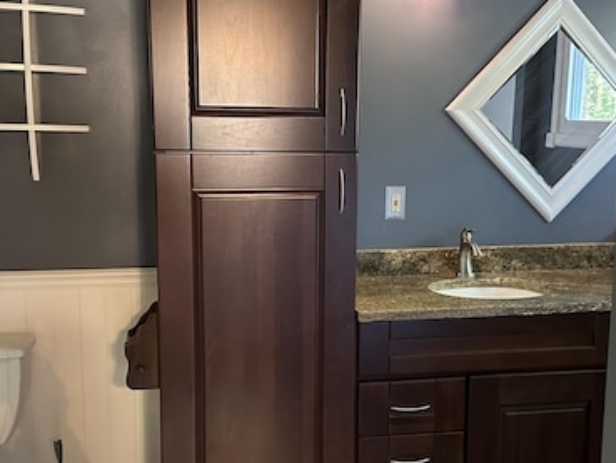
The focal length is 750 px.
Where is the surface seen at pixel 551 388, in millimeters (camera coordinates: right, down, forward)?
(819, 528, 2512)

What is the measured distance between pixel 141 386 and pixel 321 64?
1137mm

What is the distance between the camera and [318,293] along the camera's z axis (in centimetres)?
235

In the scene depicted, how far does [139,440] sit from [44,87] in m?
1.36

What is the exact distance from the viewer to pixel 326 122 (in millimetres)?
2289

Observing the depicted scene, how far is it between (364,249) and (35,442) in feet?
4.72

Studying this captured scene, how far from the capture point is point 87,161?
272 centimetres

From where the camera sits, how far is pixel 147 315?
2.39 m

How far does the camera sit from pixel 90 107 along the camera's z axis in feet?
8.87

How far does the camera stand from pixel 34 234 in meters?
2.71

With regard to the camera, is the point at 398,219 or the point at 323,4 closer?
the point at 323,4

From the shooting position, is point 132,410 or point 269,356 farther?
point 132,410

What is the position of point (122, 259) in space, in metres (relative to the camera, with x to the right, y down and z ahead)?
(-0.69, 0.11, 2.79)

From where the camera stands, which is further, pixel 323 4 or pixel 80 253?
pixel 80 253

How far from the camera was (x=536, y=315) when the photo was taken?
246cm

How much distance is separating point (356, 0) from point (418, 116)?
743 millimetres

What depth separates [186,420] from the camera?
2323 millimetres

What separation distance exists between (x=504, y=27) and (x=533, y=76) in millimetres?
226

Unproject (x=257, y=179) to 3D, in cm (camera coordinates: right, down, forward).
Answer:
(-15, -16, 227)

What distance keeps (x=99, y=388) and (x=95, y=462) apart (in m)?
0.29

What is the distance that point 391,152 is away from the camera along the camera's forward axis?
9.51ft
